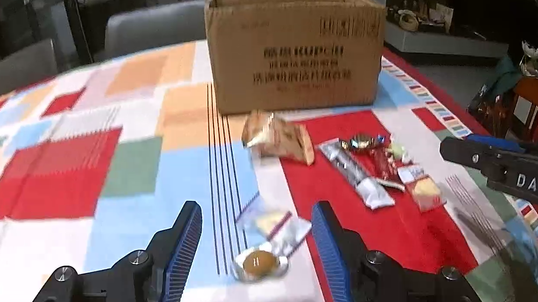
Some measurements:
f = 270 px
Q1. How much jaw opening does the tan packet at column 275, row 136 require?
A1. 4.1 centimeters.

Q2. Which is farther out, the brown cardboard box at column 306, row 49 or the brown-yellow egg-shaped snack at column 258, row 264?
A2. The brown cardboard box.

